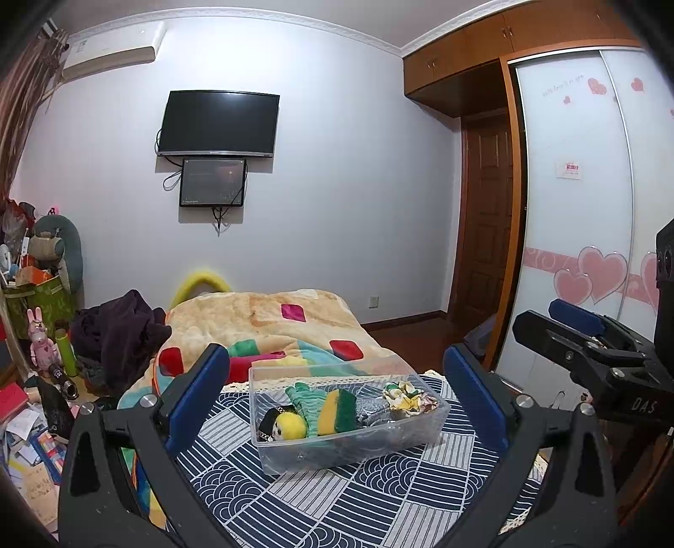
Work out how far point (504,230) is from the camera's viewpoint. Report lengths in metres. 1.77m
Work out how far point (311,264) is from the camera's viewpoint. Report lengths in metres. 1.78m
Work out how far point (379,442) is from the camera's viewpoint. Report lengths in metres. 0.27m
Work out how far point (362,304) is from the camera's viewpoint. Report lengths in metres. 2.04m
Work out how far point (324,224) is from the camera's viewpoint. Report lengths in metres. 1.75m
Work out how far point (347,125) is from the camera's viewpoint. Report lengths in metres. 1.66m
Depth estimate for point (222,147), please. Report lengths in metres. 1.29m
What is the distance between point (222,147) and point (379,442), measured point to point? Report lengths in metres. 1.57m
